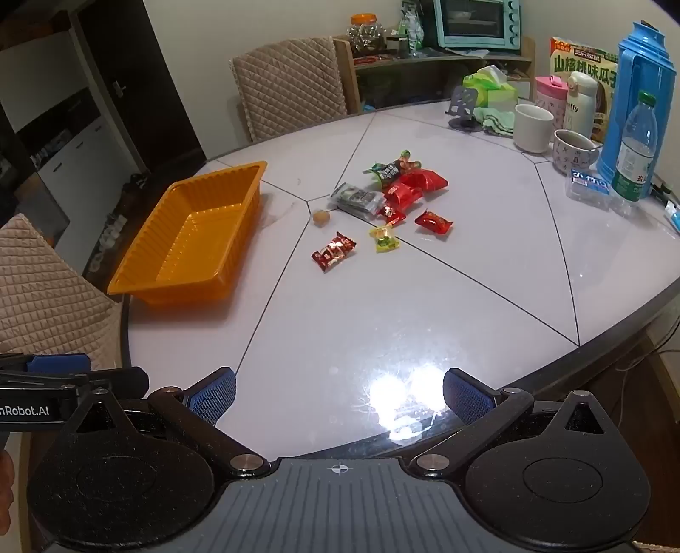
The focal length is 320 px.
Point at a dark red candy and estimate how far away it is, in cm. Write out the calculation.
Pixel: (334, 251)
Edge pixels: (318, 265), (349, 238)
Size in the image = sqrt((349 - 318)^2 + (265 - 238)^2) = 41 px
Actual size: about 5.5 cm
Depth = focal length * actual size / size in the image = 320 * 5.5 / 41 = 42.9 cm
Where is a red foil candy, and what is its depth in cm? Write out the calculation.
Pixel: (434, 222)
Edge pixels: (418, 216), (450, 231)
Size in the image = sqrt((450 - 418)^2 + (231 - 216)^2) = 35 px
Actual size: about 4.8 cm
Depth = focal length * actual size / size in the image = 320 * 4.8 / 35 = 43.9 cm
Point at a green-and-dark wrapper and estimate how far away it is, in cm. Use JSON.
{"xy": [393, 168], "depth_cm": 48.9}
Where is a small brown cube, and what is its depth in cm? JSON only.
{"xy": [321, 217], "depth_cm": 46.9}
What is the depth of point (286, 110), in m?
1.185
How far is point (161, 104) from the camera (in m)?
2.275
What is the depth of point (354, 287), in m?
0.392
